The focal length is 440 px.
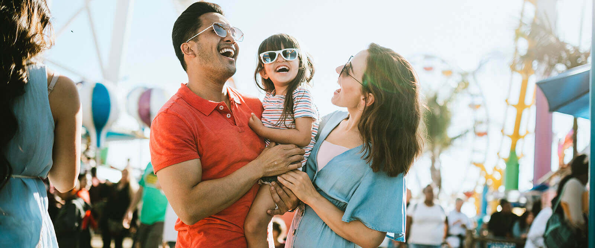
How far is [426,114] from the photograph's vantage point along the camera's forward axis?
2.69 m

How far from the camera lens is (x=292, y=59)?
2564 millimetres

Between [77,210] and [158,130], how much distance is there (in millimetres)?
3611

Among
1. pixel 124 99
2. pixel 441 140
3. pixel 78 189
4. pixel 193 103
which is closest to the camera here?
pixel 193 103

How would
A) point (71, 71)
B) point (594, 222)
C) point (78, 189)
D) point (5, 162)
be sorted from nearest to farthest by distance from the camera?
1. point (5, 162)
2. point (594, 222)
3. point (78, 189)
4. point (71, 71)

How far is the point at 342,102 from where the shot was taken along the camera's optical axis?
7.97 ft

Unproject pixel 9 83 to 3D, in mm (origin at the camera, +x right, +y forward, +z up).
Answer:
(-990, 1525, 140)

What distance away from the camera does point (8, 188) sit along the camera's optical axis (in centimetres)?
157

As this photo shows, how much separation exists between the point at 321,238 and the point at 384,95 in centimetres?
80

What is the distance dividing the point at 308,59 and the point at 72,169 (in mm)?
1488

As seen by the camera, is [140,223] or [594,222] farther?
[140,223]

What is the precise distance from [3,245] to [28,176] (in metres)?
0.26

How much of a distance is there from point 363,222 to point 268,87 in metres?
1.04

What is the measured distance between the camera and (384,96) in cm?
228

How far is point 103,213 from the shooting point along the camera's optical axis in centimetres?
737

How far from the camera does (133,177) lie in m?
7.43

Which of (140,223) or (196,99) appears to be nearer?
(196,99)

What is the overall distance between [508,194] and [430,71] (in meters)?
9.38

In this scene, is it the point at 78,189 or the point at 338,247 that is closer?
the point at 338,247

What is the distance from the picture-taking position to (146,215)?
652cm

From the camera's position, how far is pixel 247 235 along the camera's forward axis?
2156 mm

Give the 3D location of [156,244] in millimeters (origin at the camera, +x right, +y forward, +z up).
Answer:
(-2088, 6582, -1785)

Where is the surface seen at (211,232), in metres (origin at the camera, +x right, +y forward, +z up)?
(-0.41, 2.10, -0.51)
